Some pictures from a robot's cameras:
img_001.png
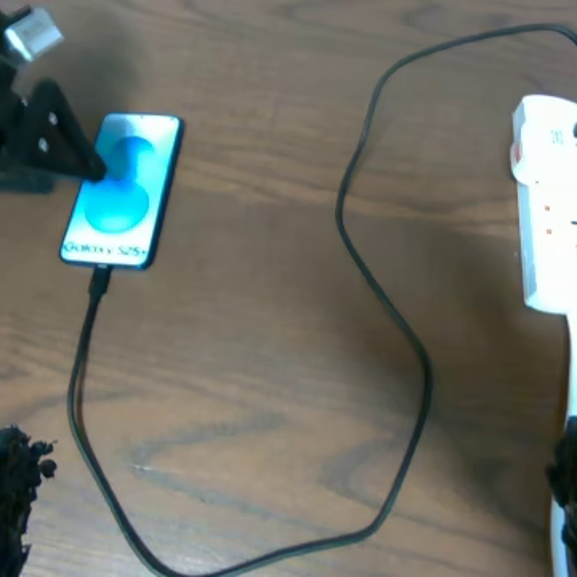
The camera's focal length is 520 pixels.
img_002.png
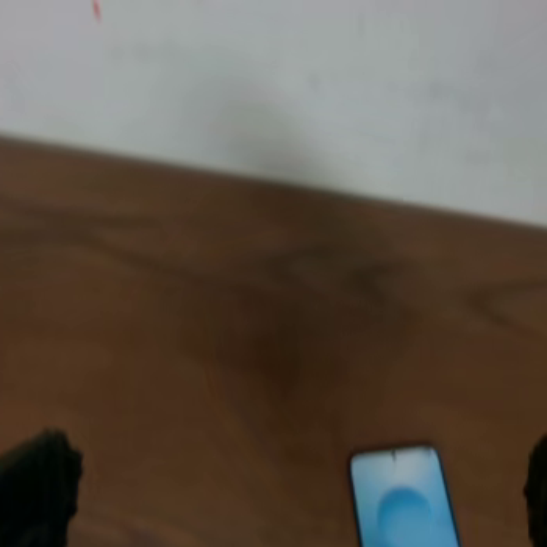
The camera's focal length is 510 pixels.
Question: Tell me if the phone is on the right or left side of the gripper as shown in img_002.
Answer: right

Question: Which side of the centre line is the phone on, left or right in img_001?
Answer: left

